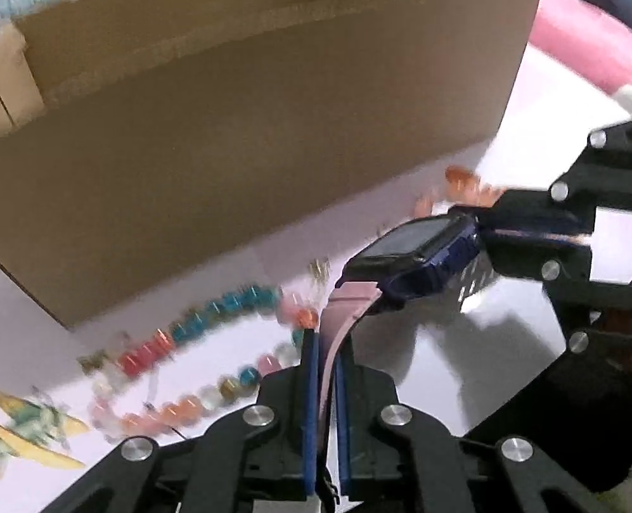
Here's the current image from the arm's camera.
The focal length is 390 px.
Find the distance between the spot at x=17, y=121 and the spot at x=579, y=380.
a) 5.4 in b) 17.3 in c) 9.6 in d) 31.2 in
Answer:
c
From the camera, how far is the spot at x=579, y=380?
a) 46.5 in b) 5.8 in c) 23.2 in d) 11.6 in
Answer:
b
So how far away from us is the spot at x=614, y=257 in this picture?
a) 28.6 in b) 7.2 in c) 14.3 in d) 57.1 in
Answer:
b
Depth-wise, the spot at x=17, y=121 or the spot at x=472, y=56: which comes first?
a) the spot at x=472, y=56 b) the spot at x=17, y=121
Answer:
b
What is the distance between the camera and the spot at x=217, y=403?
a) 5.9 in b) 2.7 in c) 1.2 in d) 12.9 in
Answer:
a
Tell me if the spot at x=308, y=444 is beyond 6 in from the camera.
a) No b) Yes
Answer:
a
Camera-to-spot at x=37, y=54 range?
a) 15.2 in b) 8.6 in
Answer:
b
